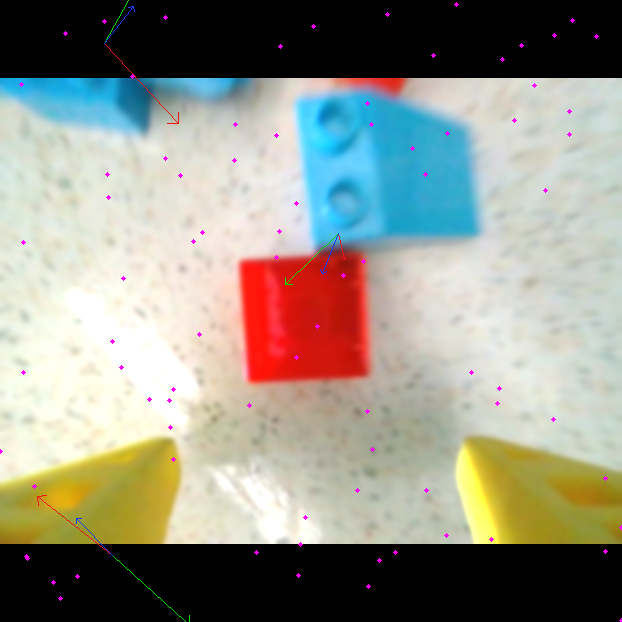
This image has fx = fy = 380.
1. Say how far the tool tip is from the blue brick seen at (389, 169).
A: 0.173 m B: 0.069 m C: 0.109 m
B
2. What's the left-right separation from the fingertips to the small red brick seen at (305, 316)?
left: 0.003 m
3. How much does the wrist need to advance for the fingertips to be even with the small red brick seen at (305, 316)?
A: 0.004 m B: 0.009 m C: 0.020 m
C
